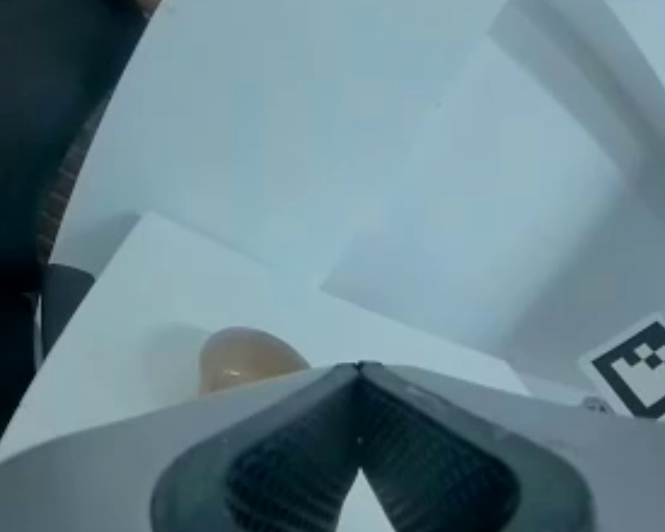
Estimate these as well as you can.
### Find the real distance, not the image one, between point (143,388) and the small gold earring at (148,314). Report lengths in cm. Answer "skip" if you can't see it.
skip

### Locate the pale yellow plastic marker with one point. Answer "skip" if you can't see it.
skip

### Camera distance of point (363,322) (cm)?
60.8

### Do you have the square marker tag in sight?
yes

